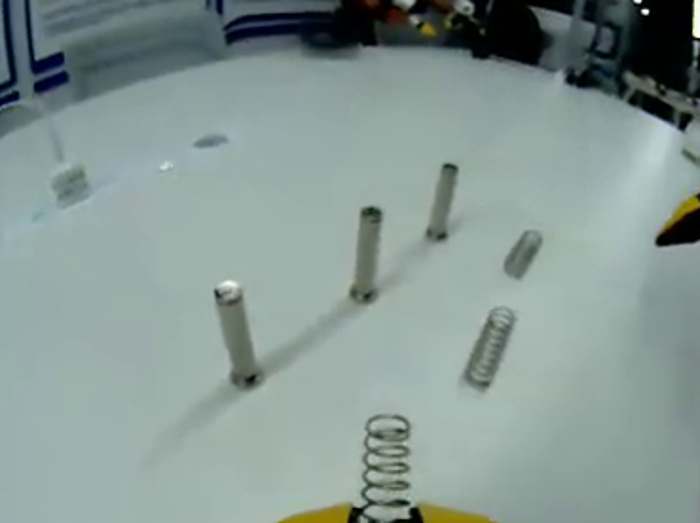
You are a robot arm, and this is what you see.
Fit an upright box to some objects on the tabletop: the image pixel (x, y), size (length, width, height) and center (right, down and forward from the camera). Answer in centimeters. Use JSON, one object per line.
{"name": "metal cylindrical post", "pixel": [245, 372], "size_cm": [1.3, 1.2, 5.7], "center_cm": [-5.0, 3.5, 17.1]}

